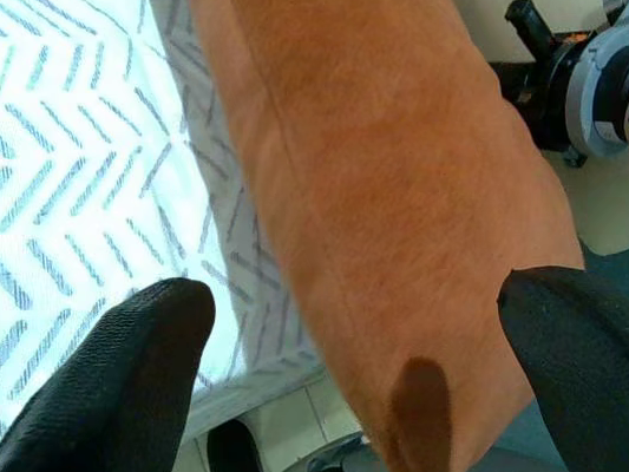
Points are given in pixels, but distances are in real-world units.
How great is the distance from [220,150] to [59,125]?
8.2cm

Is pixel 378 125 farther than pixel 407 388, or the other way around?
pixel 378 125

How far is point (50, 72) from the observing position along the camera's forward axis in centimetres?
25.0

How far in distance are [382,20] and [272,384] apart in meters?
0.225

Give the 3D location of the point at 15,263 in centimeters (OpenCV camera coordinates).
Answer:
(-12.9, 1.2, 20.8)

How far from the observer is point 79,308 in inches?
8.43

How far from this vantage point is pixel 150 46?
11.24 inches

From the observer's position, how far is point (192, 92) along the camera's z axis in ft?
0.939

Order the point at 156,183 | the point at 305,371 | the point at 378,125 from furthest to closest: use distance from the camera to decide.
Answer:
the point at 305,371
the point at 156,183
the point at 378,125

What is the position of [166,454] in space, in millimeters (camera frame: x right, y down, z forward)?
(-25, 37, 79)

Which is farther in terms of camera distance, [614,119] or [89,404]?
[614,119]

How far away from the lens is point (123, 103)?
262mm

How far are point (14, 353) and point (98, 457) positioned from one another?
0.557 ft

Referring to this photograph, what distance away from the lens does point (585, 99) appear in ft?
0.807

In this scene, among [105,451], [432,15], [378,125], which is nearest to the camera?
[105,451]

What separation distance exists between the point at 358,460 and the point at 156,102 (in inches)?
10.96

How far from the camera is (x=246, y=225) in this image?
0.884ft

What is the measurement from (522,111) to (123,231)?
0.761 ft

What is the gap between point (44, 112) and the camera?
240 millimetres

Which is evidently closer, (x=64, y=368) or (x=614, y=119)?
(x=64, y=368)

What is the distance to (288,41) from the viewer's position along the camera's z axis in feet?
0.596

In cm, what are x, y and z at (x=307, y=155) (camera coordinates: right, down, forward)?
(-0.2, -2.8, 16.8)

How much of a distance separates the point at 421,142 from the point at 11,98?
0.198 m
